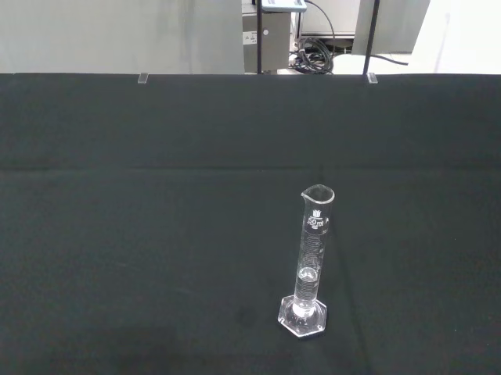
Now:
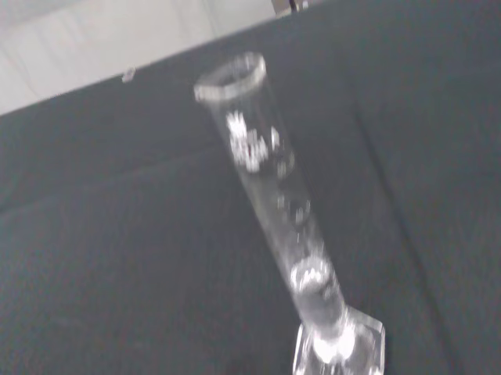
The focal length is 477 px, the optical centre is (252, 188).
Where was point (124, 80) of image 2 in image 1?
[140, 82]
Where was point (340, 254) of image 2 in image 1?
hidden
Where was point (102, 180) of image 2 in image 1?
[136, 169]
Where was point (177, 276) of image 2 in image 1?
[203, 254]
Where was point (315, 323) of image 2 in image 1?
[301, 298]
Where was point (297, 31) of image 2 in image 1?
[284, 92]
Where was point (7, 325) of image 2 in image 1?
[79, 260]
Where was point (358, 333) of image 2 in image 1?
[315, 307]
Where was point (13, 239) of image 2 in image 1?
[67, 197]
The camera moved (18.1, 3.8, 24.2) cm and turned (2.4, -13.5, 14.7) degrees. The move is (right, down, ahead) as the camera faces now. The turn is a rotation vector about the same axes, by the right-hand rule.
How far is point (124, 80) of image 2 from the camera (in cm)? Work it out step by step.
Same point in image 1: (140, 82)
Lens distortion: small
Without the rotation = (140, 82) rotated by (-2.4, 13.5, -14.7) degrees = (234, 122)
Disparity in x = 234 - 124 = 110 px
Pixels from centre = 234 - 252 = -18 px
Depth = (focal length · move right - pixels from centre · move ahead) / disparity = (477 · 18.1 - (-18) · 24.2) / 110 = (8633.7 - (-435.6)) / 110 = 9069.3 / 110 = 82.4 cm
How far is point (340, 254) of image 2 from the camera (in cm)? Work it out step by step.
Same point in image 1: hidden, so can't triangulate
Depth ≈ 36.9 cm
